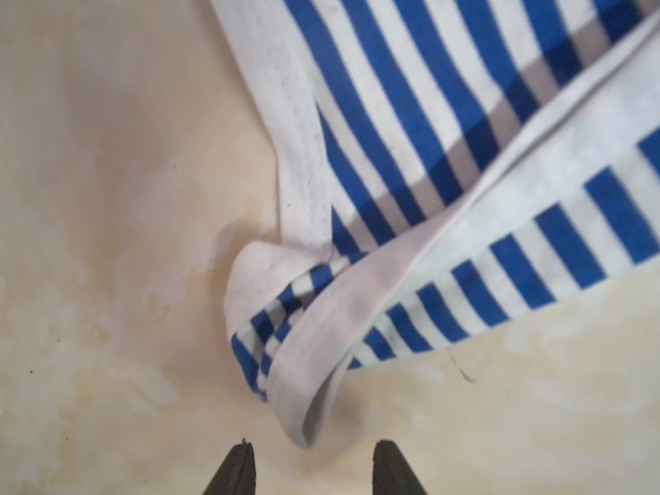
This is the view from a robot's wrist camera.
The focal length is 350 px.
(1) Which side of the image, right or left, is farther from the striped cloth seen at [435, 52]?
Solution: left
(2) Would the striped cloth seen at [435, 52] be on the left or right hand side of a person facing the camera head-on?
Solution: left
